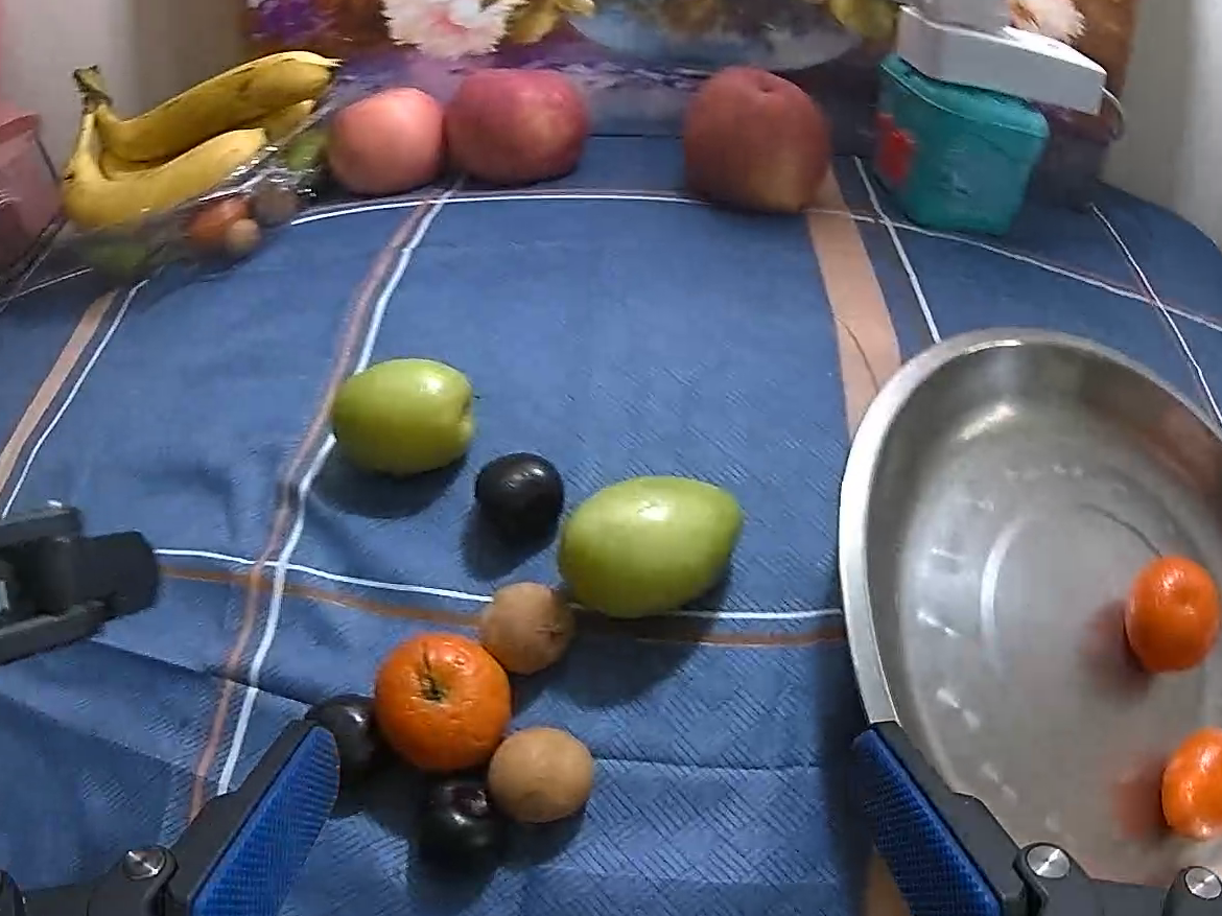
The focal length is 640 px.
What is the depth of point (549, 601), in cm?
17.3
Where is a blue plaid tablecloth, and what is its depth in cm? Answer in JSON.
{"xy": [645, 280], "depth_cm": 25.4}
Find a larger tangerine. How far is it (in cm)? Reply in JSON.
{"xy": [442, 703], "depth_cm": 15.1}
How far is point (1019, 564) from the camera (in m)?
0.185
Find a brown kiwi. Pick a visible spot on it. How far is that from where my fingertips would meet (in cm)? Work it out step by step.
Where the fingertips would meet: at (595, 723), depth ~ 12.9 cm
Brown kiwi: at (527, 627), depth ~ 16.8 cm
Forward = object depth - fingertip depth = 16.8 - 12.9 = 3.9 cm
Right of the fingertips ~ -1.8 cm
Down from the fingertips ~ -1.5 cm
Straight-line distance = sqrt(forward**2 + right**2 + down**2) = sqrt(3.9**2 + (-1.8)**2 + (-1.5)**2) = 4.5 cm
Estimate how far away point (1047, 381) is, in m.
0.199
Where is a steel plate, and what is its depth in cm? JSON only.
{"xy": [896, 499], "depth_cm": 18.4}
